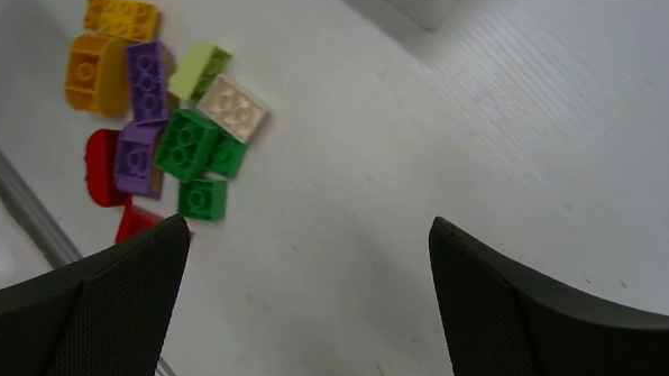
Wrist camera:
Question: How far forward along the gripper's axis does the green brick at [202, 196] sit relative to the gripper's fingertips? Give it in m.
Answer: Still 0.122 metres.

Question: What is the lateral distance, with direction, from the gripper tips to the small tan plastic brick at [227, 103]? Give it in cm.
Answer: About 7.0 centimetres to the left.

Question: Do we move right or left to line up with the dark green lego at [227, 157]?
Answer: I'm going with left.

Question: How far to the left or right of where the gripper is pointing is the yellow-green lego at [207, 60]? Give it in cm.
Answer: 8.3 centimetres to the left, more or less.

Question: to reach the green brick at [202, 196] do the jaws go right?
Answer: Nope.

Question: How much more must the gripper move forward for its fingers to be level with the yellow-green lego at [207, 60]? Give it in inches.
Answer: 7.6 inches along the approach axis.

